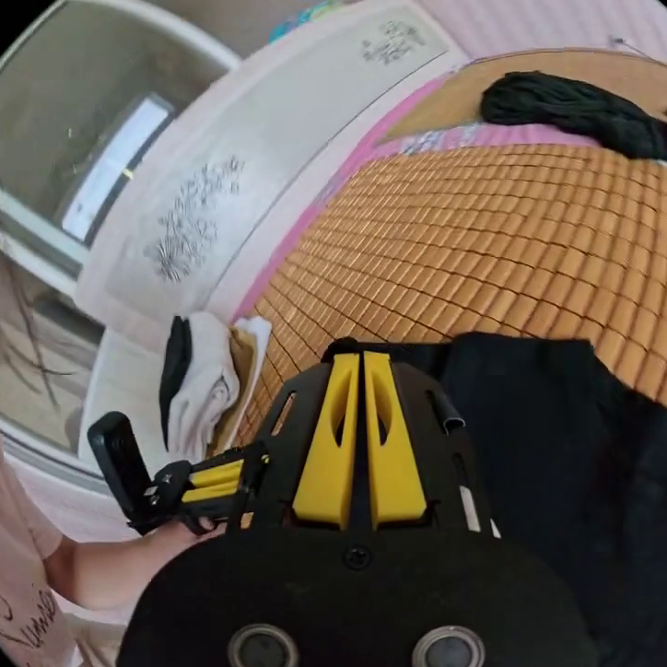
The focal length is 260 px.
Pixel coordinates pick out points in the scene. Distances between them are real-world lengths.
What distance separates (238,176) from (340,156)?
12.05 inches

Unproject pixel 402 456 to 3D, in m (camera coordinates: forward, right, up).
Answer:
(0.066, 0.019, -0.035)

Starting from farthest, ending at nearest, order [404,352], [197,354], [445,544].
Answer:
[197,354]
[404,352]
[445,544]

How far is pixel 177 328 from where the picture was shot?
59.6cm

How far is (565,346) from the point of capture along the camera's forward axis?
0.175 meters

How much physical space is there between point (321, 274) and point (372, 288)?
0.601 ft

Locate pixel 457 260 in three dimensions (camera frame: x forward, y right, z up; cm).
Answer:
(32.5, 17.0, 10.5)

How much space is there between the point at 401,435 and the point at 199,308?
758mm

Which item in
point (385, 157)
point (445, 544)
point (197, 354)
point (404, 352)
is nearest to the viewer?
point (445, 544)

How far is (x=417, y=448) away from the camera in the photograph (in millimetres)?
68

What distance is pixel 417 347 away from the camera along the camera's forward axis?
30.2cm

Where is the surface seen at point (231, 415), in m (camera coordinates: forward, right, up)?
(0.540, -0.232, -0.178)

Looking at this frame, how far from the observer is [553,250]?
227mm

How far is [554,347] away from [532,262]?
12.0 cm

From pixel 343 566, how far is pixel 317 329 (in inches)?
17.83

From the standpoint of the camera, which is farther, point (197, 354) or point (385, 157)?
point (385, 157)

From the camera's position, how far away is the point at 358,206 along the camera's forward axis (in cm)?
61.2

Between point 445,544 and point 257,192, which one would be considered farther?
point 257,192

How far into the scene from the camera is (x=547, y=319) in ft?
0.677

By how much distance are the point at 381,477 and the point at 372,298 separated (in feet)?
1.215

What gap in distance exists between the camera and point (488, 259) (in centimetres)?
28.9

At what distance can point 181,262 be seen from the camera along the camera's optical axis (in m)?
0.633
